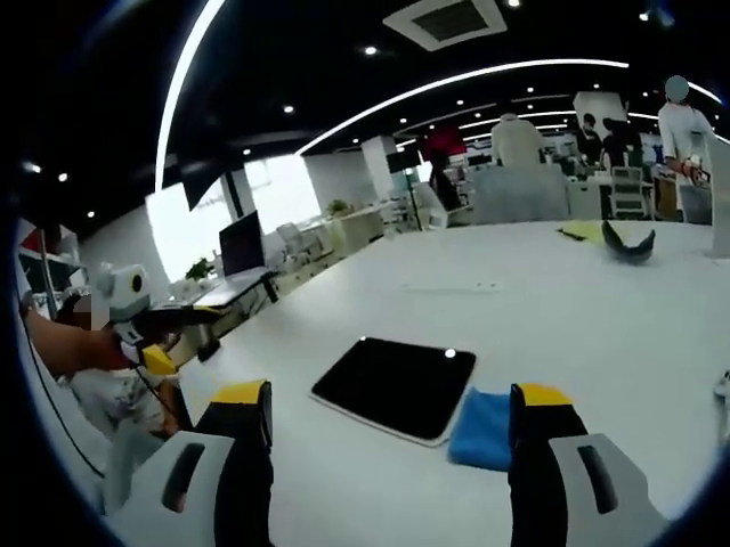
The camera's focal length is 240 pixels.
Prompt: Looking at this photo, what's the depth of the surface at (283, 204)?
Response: 493cm

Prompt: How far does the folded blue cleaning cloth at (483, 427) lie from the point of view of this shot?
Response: 20cm

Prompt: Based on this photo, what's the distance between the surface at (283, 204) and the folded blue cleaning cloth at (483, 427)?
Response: 555cm

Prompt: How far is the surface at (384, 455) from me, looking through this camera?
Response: 23cm

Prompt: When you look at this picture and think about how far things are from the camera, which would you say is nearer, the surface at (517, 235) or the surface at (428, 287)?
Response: the surface at (428, 287)

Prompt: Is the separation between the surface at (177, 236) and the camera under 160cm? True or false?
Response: false

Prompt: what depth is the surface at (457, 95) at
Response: 386cm

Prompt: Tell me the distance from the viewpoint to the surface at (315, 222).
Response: 537cm

